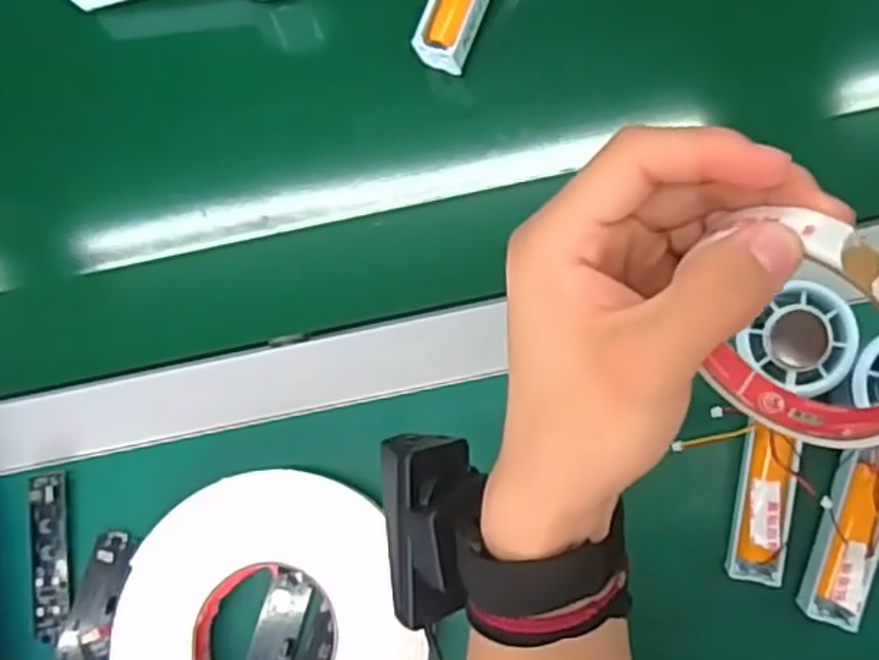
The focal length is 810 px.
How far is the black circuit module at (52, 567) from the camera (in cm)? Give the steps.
Edges: (48, 473), (53, 643)
True size ≈ 9.7 cm
Apparent size = √((53 − 48)² + (643 − 473)²) = 170 px
Distance = focal length × true size / apparent size = 810 × 9.7 / 170 = 46.2 cm
